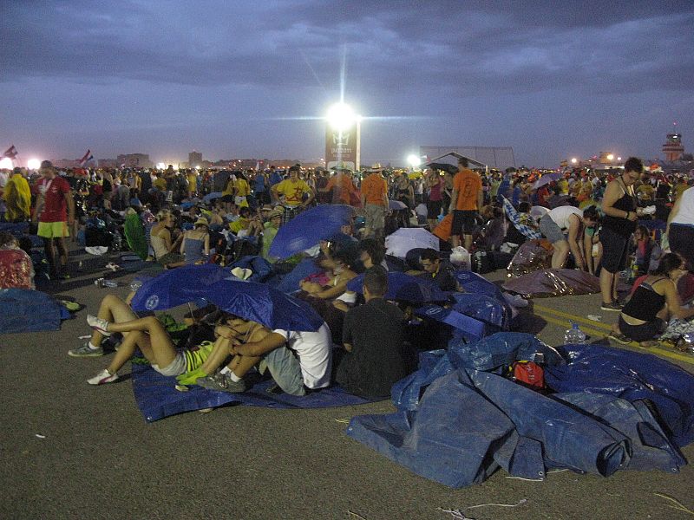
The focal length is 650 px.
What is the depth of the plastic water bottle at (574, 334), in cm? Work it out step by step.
Endpoints: (564, 336), (586, 336)
True span ≈ 22.8 cm
Span in pixels = 586 − 564 = 22 px
Distance = focal length × true span / span in pixels = 650 × 22.8 / 22 = 673.6 cm
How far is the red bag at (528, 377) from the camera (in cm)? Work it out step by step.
Endpoints: (512, 375), (544, 375)
True span ≈ 22.6 cm
Span in pixels = 544 − 512 = 32 px
Distance = focal length × true span / span in pixels = 650 × 22.6 / 32 = 459.1 cm
